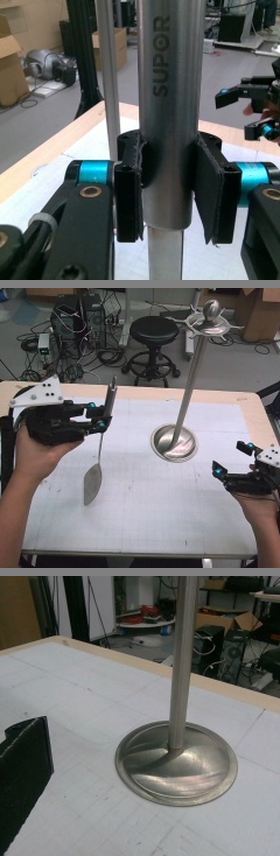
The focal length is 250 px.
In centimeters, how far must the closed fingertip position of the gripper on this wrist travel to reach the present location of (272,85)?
30.8

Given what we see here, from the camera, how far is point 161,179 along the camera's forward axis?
0.091 metres

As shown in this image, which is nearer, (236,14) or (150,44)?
(150,44)

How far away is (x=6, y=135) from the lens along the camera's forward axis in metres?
1.777

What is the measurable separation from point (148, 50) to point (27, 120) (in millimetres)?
2046

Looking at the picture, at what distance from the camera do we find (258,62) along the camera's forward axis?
2.793 m

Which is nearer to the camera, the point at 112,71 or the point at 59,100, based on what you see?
the point at 112,71

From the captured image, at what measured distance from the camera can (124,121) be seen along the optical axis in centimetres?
66.4

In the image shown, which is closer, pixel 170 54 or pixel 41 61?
pixel 170 54

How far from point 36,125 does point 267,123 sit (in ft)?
5.917

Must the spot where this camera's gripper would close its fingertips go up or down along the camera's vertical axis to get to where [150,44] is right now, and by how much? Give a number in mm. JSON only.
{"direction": "up", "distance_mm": 38}

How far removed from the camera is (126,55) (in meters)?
3.034

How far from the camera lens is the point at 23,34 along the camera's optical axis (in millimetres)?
2700

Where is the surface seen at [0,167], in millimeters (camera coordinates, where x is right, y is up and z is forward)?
(-827, -163, 1504)

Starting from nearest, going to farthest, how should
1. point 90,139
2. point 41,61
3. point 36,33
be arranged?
point 90,139
point 41,61
point 36,33

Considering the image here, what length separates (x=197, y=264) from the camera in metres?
0.349

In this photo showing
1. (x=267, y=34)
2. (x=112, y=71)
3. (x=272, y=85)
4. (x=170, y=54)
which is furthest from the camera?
(x=267, y=34)

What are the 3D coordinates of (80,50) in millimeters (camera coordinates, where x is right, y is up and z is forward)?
(-330, 492, 1396)

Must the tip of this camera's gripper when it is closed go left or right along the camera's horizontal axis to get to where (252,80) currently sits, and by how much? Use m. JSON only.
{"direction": "right", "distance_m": 0.159}

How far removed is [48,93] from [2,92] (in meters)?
0.356

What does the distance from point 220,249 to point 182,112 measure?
13.48 inches

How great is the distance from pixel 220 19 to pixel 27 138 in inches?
104.83

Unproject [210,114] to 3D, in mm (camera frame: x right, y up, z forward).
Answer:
(535, 190, 1911)

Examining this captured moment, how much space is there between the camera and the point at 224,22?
3084 millimetres

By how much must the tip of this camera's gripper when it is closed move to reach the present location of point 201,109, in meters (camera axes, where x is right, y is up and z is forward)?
(0.470, 0.250, 1.867)

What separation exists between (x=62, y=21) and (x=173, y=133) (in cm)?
331.1

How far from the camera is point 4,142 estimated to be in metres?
1.708
